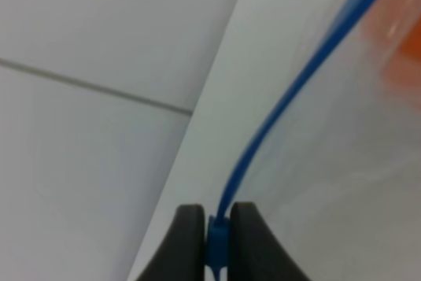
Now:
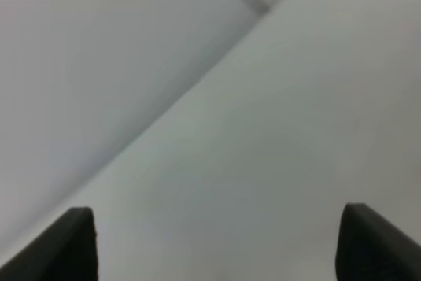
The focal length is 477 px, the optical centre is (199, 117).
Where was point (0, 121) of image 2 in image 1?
out of view
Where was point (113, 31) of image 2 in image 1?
[84, 174]
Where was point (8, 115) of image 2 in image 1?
[16, 280]
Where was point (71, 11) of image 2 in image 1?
[41, 172]
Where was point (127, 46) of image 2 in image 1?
[101, 181]
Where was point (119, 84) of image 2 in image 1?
[106, 216]
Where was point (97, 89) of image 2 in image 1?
[89, 228]
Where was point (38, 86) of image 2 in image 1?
[35, 245]
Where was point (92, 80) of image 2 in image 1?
[81, 222]
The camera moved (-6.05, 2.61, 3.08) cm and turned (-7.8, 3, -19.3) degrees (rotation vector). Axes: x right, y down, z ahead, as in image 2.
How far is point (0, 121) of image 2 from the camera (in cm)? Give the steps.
Same point in image 1: out of view, so can't triangulate
Depth ≈ 45.8 cm
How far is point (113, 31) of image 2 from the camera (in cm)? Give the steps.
Same point in image 1: (84, 174)
Lens distortion: small
Corrected for the turn = (84, 174) rotated by (7.8, -3, 19.3) degrees = (56, 64)
Parallax in x = 56 − 113 = -57 px
Pixels from centre = 56 − 199 = -143 px
Depth = (focal length × move right − pixels from centre × move ahead) ÷ parallax = (477 × (-6.05) − (-143) × 3.08) ÷ (-57) = (-2885.85 − (-440.44)) ÷ (-57) = -2445.41 ÷ (-57) = 42.9 cm
